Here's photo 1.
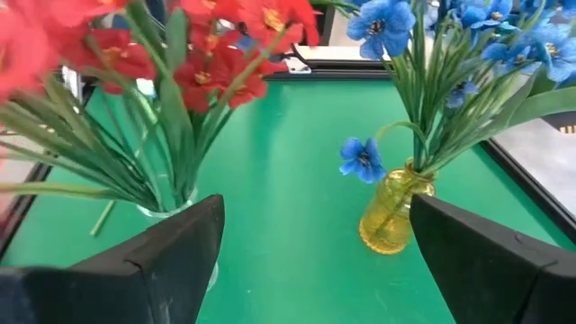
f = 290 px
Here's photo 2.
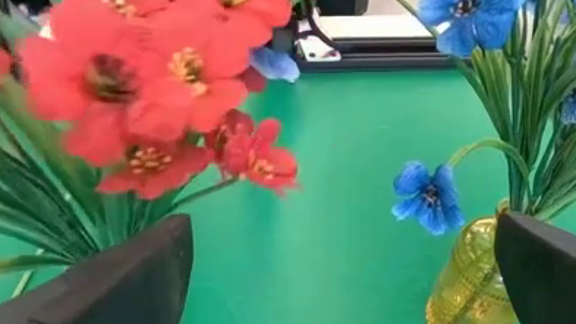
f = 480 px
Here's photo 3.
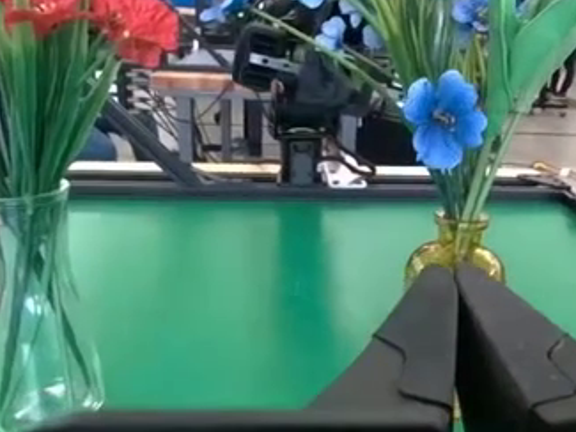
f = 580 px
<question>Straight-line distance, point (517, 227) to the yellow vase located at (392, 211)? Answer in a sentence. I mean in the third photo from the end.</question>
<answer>My estimate is 237 millimeters.</answer>
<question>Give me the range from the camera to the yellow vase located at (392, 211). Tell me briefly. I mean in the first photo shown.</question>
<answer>311 millimeters or so.</answer>
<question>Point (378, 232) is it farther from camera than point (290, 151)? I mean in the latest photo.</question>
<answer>No</answer>
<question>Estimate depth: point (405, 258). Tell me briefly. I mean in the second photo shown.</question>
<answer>427 millimeters.</answer>
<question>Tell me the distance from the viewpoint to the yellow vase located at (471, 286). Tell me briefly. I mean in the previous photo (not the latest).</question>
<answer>Depth: 316 millimeters.</answer>
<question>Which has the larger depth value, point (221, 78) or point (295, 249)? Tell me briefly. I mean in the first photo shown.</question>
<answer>point (295, 249)</answer>
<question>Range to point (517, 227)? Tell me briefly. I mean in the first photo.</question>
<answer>407 millimeters from the camera.</answer>
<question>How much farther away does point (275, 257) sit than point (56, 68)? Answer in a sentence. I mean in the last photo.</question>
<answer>My estimate is 297 millimeters.</answer>
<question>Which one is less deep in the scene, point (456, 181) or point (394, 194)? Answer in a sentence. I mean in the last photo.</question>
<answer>Point (456, 181) is the nearer one.</answer>
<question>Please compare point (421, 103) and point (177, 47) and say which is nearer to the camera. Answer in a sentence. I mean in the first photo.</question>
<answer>Point (177, 47) is closer to the camera.</answer>
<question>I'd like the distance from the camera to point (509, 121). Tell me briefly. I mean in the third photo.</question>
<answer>Looks like 295 millimeters.</answer>
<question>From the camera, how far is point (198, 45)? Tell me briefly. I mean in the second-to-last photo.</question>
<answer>133 millimeters.</answer>
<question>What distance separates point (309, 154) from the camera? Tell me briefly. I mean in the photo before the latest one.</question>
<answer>535 millimeters from the camera.</answer>
